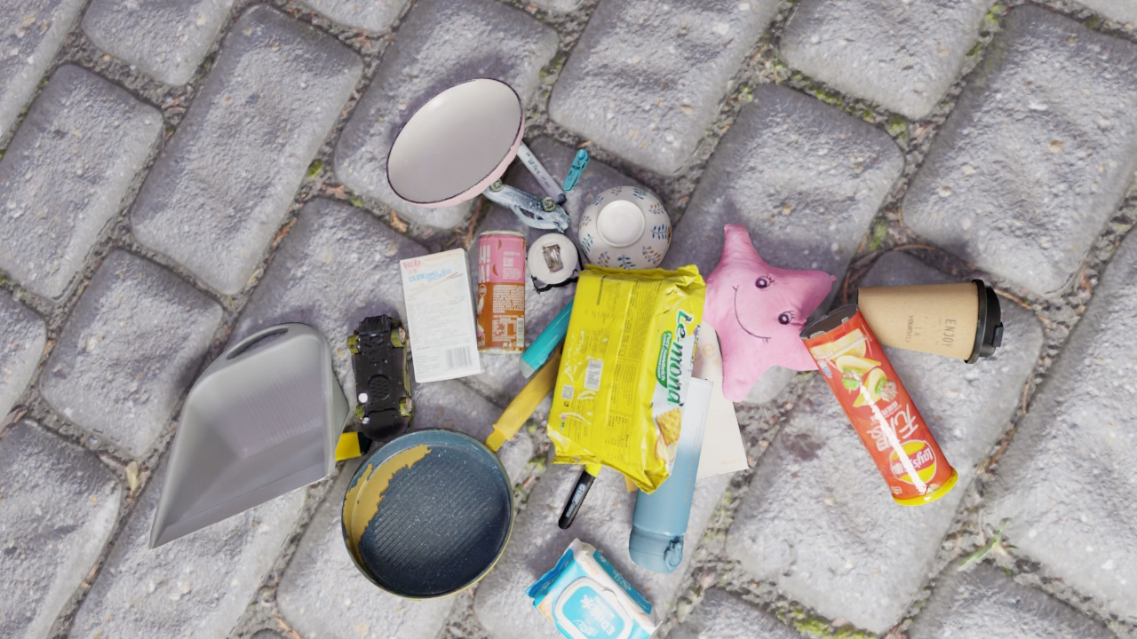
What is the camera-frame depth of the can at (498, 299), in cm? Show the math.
Opposite edges: (501, 230), (501, 353)
Real span parallel to the image plane ≈ 14.8 cm
Span in the image = 353 - 230 = 123 px
Focal length ≈ 820 px
Depth = focal length · real span / span in the image = 820 · 14.8 / 123 = 98.7 cm
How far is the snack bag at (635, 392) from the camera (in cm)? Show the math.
Opposite edges: (692, 265), (645, 492)
Real span parallel to the image plane ≈ 25.8 cm
Span in the image = √((692 - 645)² + (492 - 265)²) = 232 px
Depth = focal length · real span / span in the image = 820 · 25.8 / 232 = 91.2 cm
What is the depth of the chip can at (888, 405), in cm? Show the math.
Opposite edges: (823, 317), (934, 500)
Real span parallel to the image plane ≈ 23.0 cm
Span in the image = √((934 - 823)² + (500 - 317)²) = 214 px
Depth = focal length · real span / span in the image = 820 · 23.0 / 214 = 88.1 cm
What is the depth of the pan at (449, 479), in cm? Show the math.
Opposite edges: (557, 350), (373, 583)
Real span parallel to the image plane ≈ 35.0 cm
Span in the image = √((557 - 373)² + (583 - 350)²) = 297 px
Depth = focal length · real span / span in the image = 820 · 35.0 / 297 = 96.6 cm
